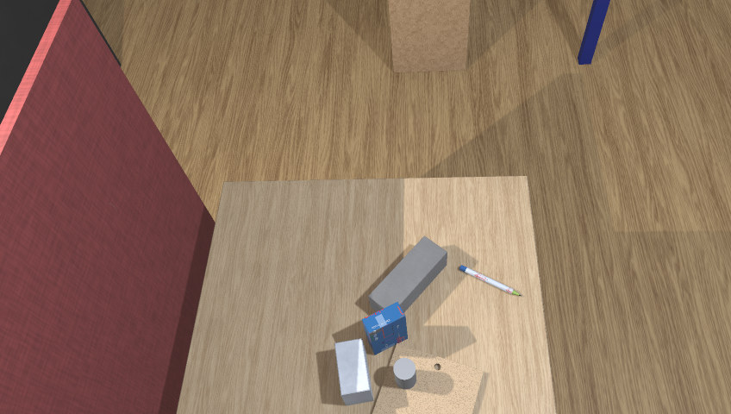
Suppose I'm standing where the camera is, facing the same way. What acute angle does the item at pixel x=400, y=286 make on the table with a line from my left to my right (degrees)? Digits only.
48
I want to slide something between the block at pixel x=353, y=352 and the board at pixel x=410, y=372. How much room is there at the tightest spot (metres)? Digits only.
0.006
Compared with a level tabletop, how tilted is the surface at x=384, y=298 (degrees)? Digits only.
0
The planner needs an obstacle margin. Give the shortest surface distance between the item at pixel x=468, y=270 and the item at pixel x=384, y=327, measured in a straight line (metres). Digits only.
0.163
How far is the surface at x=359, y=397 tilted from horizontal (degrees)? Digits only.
90
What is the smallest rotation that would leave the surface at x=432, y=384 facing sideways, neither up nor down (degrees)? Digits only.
90
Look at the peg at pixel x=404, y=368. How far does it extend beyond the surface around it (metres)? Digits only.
0.061
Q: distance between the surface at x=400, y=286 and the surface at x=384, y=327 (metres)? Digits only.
0.115
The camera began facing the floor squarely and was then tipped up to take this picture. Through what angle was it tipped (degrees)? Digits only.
33
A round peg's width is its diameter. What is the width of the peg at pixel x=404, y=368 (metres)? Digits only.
0.038
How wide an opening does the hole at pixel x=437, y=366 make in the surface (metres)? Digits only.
0.013
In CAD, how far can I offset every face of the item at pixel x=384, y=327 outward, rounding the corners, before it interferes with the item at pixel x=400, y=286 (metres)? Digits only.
0.006
